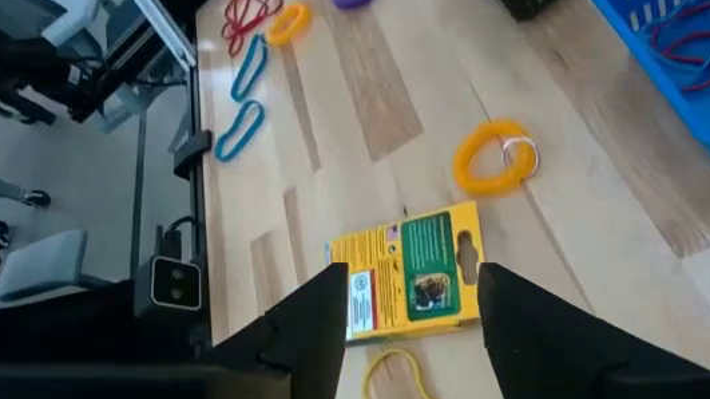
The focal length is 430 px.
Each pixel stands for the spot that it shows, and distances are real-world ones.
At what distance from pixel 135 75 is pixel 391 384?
2.098 feet

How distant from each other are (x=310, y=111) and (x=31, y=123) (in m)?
4.166

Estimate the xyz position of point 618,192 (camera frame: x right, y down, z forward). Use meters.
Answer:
(0.137, -0.004, 0.219)

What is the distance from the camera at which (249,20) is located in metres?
0.515

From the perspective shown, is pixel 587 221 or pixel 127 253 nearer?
pixel 587 221

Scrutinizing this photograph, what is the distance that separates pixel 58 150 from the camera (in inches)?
125.79

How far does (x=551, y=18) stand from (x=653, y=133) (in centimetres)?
10.6

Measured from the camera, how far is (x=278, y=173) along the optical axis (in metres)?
0.386

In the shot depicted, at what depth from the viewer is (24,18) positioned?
1.602 m

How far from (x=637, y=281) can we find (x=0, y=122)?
445.3 cm

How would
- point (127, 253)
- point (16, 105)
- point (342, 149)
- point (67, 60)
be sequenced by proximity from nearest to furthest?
point (342, 149) < point (67, 60) < point (127, 253) < point (16, 105)

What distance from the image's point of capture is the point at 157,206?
6.988 ft

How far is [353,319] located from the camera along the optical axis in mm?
275

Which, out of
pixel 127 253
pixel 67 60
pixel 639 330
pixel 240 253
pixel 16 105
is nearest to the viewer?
pixel 639 330

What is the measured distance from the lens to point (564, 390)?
6.5 cm

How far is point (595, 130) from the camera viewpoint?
0.237 m

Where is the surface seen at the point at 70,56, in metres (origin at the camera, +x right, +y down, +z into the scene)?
(-0.446, -0.223, 0.695)

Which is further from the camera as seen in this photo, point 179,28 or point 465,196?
point 179,28

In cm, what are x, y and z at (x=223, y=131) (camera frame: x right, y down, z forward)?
(-13.8, -7.1, 46.2)

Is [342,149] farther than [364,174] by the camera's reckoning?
Yes

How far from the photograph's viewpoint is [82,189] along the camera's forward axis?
2.716 meters

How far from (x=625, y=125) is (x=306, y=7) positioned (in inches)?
13.03

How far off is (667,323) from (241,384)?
0.703 ft
